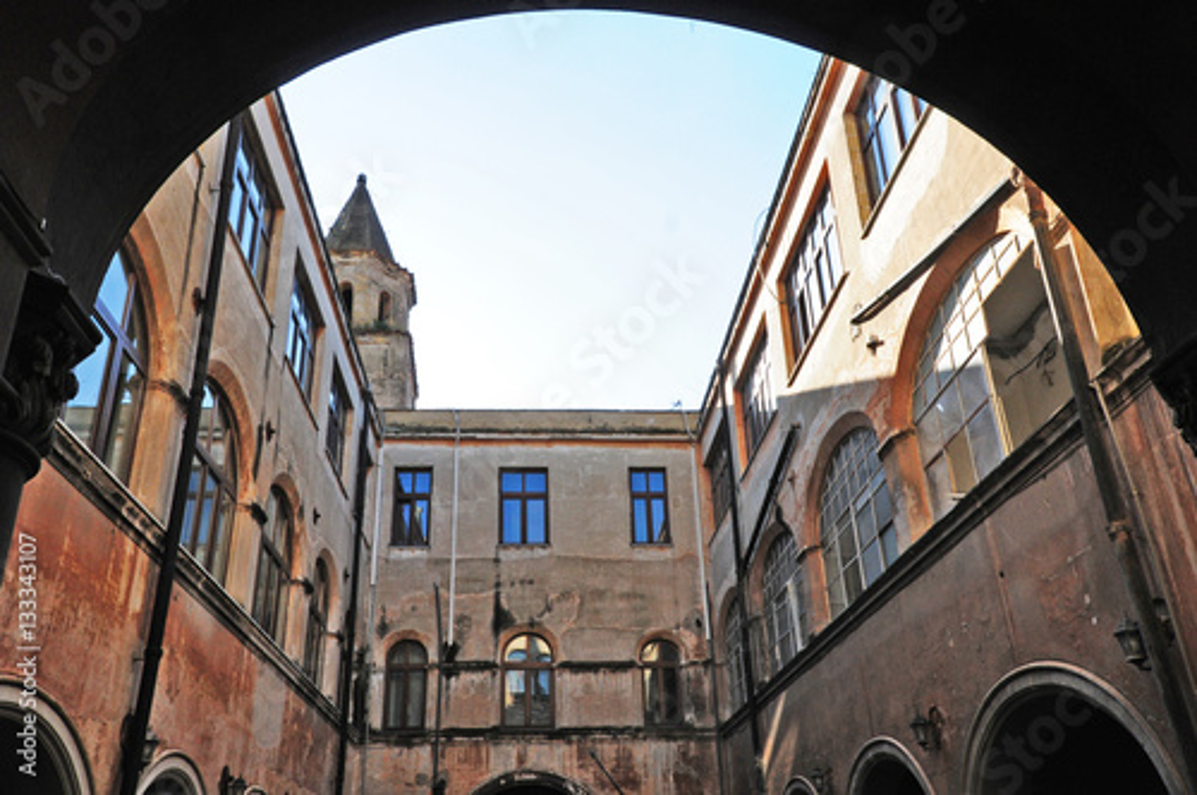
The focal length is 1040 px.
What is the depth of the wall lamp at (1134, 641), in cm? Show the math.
Opposite edges: (1124, 618), (1146, 670)
Physical size: about 34.2 cm
Size in pixels = sqrt((1146 - 1124)^2 + (670 - 618)^2) = 56 px
Depth = focal length * physical size / size in pixels = 1040 * 34.2 / 56 = 635.1 cm
